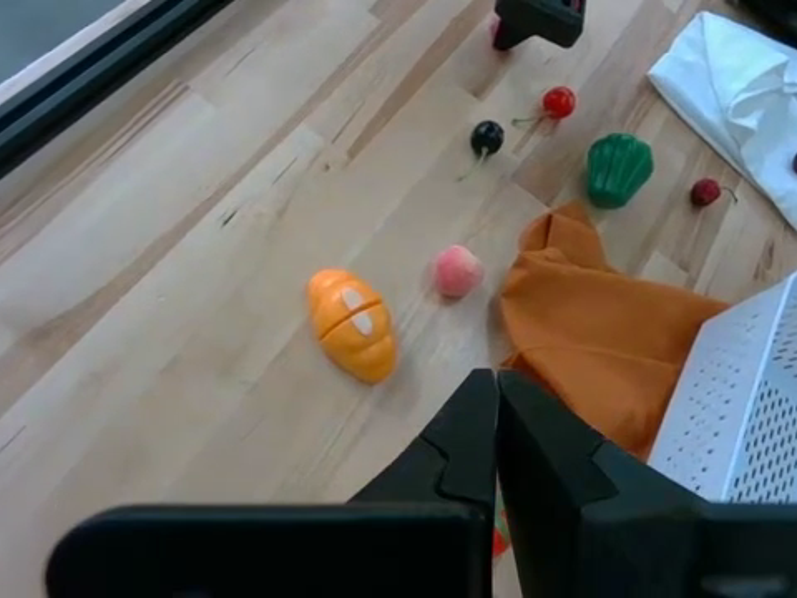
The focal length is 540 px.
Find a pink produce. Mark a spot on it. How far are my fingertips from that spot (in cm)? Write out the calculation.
Where the fingertips would meet: at (505, 398), depth ≈ 11.0 cm
Pink produce: at (460, 271), depth ≈ 34.1 cm
Forward = object depth − fingertip depth = 34.1 − 11.0 = 23.1 cm
Right of the fingertips ≈ -0.6 cm
Down from the fingertips ≈ -3.9 cm
Straight-line distance = √(forward² + right² + down²) = √(23.1² + (-0.6)² + (-3.9)²) = 23.4 cm
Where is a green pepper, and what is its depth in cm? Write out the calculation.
Position in the image: (620, 155)
Edges: (620, 133), (620, 206)
Apparent span = 206 − 133 = 73 px
True span ≈ 5.4 cm
Distance = focal length × true span / apparent span = 540 × 5.4 / 73 = 39.9 cm
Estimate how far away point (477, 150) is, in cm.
40.1
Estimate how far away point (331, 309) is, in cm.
30.7
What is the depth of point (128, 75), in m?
0.34
